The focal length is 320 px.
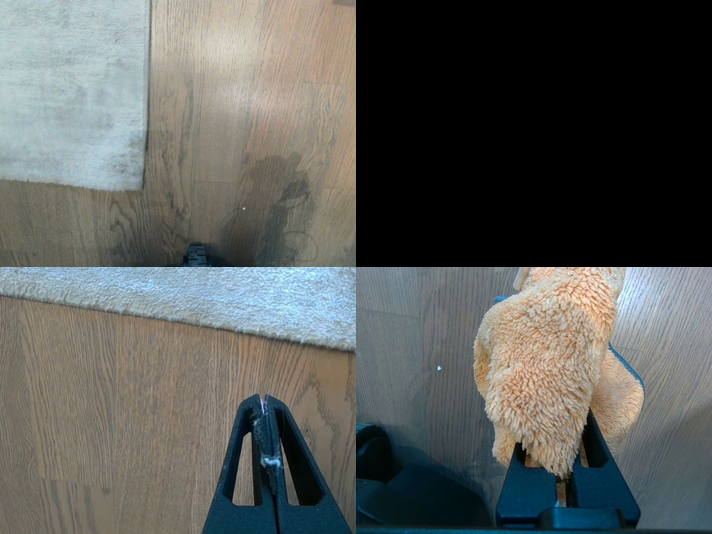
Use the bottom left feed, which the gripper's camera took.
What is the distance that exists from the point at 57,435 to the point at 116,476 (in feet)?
0.361

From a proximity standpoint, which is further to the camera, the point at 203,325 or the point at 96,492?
the point at 96,492

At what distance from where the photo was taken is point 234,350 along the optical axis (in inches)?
16.94

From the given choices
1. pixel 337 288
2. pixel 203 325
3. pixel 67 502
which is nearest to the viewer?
pixel 337 288

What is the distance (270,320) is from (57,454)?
0.392 m

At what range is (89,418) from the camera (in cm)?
51.3

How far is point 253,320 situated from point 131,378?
18.7cm

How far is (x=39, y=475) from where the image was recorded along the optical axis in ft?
1.900

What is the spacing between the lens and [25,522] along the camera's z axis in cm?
63.0

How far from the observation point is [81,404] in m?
0.506

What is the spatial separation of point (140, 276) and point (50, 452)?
0.314 metres

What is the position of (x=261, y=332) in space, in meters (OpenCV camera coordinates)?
(0.104, -0.085, 0.396)

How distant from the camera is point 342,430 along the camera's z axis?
435mm

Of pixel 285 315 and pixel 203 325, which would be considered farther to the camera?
pixel 203 325

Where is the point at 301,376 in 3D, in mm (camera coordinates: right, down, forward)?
(168, -33, 424)

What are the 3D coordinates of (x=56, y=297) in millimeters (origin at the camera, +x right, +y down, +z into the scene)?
(-150, -129, 450)

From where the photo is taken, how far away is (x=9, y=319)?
485mm

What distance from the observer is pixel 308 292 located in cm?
36.8

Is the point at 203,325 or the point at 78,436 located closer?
the point at 203,325

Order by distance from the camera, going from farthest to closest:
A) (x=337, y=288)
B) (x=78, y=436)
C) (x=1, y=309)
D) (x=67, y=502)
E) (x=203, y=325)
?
(x=67, y=502)
(x=78, y=436)
(x=1, y=309)
(x=203, y=325)
(x=337, y=288)

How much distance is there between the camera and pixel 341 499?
1.551ft

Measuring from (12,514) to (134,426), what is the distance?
0.316m
